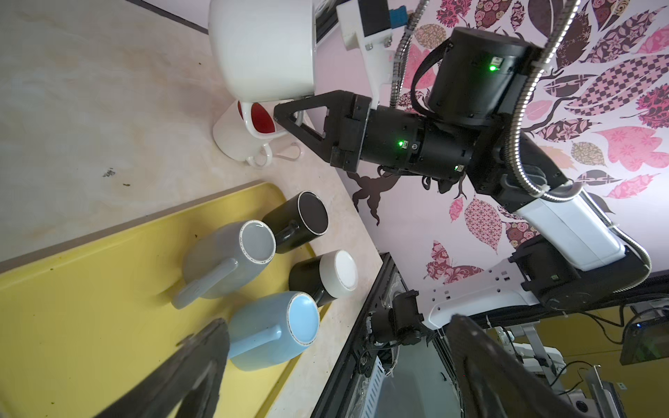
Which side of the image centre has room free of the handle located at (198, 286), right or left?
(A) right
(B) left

A

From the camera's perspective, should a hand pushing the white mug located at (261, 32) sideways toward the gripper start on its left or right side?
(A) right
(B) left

B

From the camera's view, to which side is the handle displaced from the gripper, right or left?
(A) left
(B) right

A

